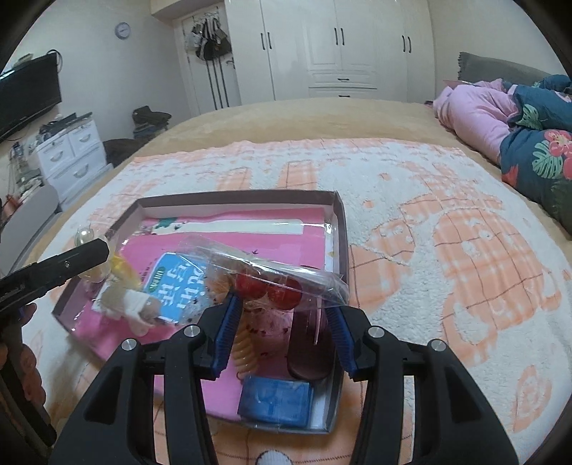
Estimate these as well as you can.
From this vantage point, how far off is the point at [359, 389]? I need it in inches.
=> 4.6 in
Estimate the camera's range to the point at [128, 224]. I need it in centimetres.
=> 27.5 cm
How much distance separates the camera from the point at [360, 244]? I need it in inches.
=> 8.7 in
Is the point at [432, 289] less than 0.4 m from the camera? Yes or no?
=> Yes
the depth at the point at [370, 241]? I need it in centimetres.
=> 22.0 cm
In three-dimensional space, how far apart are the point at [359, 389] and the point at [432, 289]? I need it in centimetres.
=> 11.0 cm
